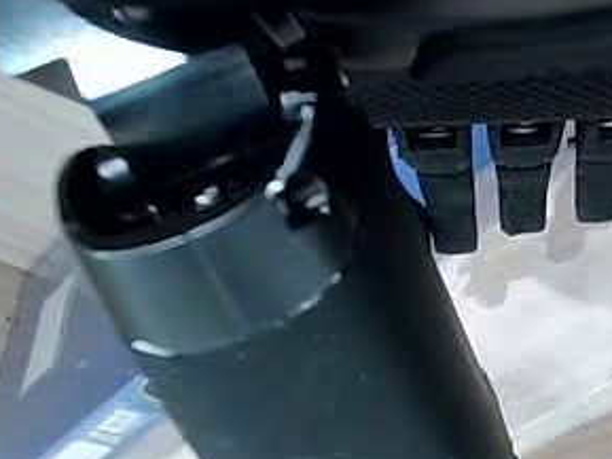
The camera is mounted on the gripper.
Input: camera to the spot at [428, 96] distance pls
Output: 6.5 cm.
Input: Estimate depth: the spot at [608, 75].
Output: 5.8 cm.
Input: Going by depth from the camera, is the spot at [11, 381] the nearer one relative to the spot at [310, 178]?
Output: Nope.
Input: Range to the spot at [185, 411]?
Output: 7.0 cm.
